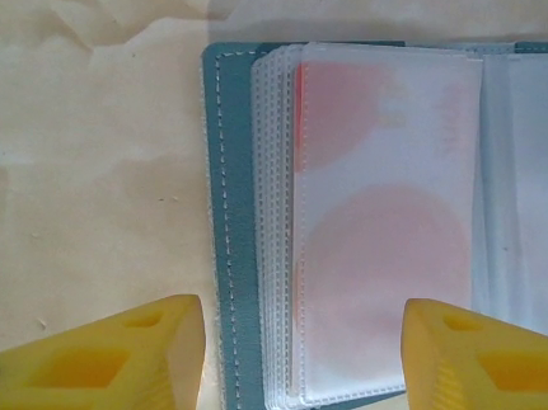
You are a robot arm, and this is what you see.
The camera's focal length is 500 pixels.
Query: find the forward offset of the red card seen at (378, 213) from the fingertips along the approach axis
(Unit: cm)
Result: Approximately 4.2 centimeters.
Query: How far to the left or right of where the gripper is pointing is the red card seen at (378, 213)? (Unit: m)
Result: Right: 0.020 meters.
